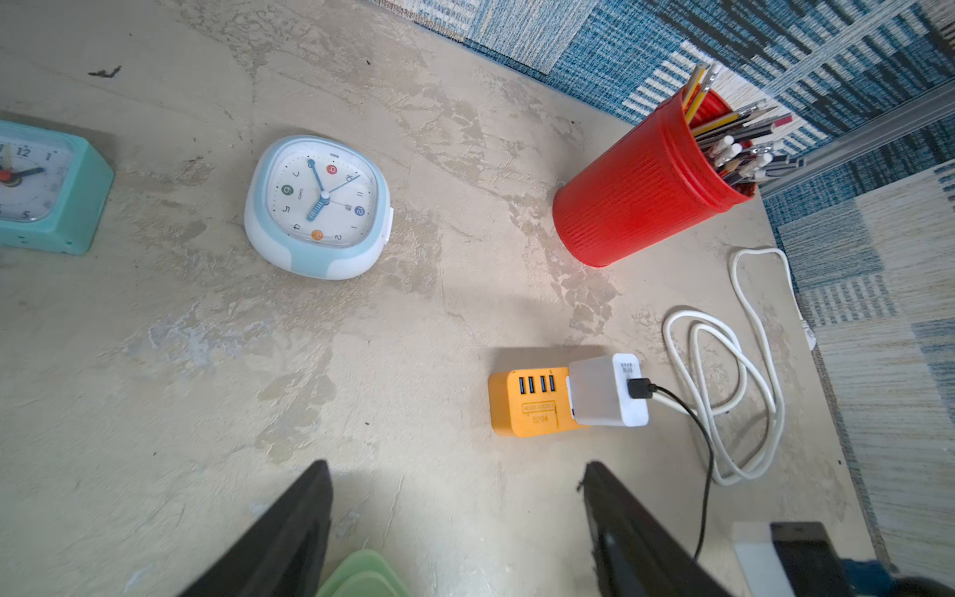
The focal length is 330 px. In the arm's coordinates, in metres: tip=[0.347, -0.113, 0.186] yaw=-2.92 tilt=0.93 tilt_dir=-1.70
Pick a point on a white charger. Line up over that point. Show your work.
White charger: at (602, 403)
Going straight down, the gripper lands at: (363, 450)
Error right in the picture ≈ 0.167 m
Error up in the picture ≈ 0.031 m
Picture right, in the arm's axes = (cos(yaw), sin(yaw)) = (cos(-2.92), sin(-2.92)) = (-0.976, -0.220)
Picture up, in the arm's axes = (-sin(yaw), cos(yaw)) = (0.220, -0.976)
Move = error right * picture right + error up * picture up = 0.167 * (-0.976, -0.220) + 0.031 * (0.220, -0.976) = (-0.156, -0.067) m
Goal = tip + move = (0.347, -0.113) + (-0.156, -0.067) = (0.191, -0.180) m
Length of the move = sqrt((-0.156)^2 + (-0.067)^2) = 0.170 m
Lined up before the move (within 0.02 m)? 0.170 >= 0.02, so no
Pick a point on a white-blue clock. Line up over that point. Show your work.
White-blue clock: at (320, 212)
Going straight down, the gripper lands at: (363, 450)
Error right in the picture ≈ -0.051 m
Error up in the picture ≈ 0.150 m
Picture right, in the arm's axes = (cos(yaw), sin(yaw)) = (cos(-2.92), sin(-2.92)) = (-0.976, -0.220)
Picture up, in the arm's axes = (-sin(yaw), cos(yaw)) = (0.220, -0.976)
Move = error right * picture right + error up * picture up = -0.051 * (-0.976, -0.220) + 0.150 * (0.220, -0.976) = (0.083, -0.135) m
Goal = tip + move = (0.347, -0.113) + (0.083, -0.135) = (0.430, -0.248) m
Length of the move = sqrt(0.083^2 + (-0.135)^2) = 0.158 m
Lined up before the move (within 0.02 m)? 0.158 >= 0.02, so no
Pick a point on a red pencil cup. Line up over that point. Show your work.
Red pencil cup: at (651, 187)
Going straight down, the gripper lands at: (363, 450)
Error right in the picture ≈ 0.210 m
Error up in the picture ≈ 0.199 m
Picture right, in the arm's axes = (cos(yaw), sin(yaw)) = (cos(-2.92), sin(-2.92)) = (-0.976, -0.220)
Picture up, in the arm's axes = (-sin(yaw), cos(yaw)) = (0.220, -0.976)
Move = error right * picture right + error up * picture up = 0.210 * (-0.976, -0.220) + 0.199 * (0.220, -0.976) = (-0.161, -0.240) m
Goal = tip + move = (0.347, -0.113) + (-0.161, -0.240) = (0.186, -0.353) m
Length of the move = sqrt((-0.161)^2 + (-0.240)^2) = 0.289 m
Lined up before the move (within 0.02 m)? 0.289 >= 0.02, so no
